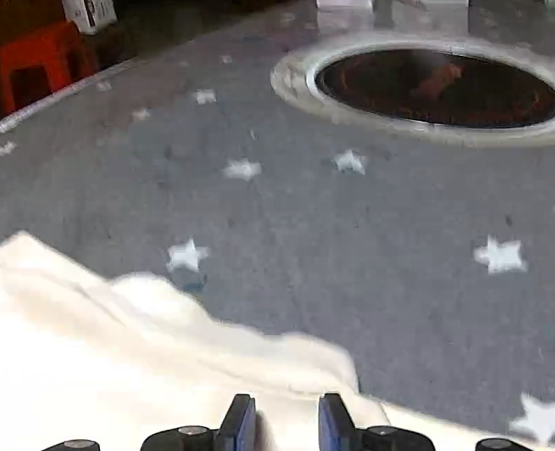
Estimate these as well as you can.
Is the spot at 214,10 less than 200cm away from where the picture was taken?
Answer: No.
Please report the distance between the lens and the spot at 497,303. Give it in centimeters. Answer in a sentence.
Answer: I'd say 22.0cm.
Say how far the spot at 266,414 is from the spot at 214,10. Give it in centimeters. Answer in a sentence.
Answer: It's about 429.6cm.
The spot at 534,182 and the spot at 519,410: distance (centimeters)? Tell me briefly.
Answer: 18.1cm
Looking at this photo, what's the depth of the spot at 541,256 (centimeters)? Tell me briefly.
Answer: Approximately 24.5cm.
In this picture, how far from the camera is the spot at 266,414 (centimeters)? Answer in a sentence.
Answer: The spot at 266,414 sits about 14.6cm away.
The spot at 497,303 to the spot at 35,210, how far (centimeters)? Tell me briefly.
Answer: Approximately 28.4cm.
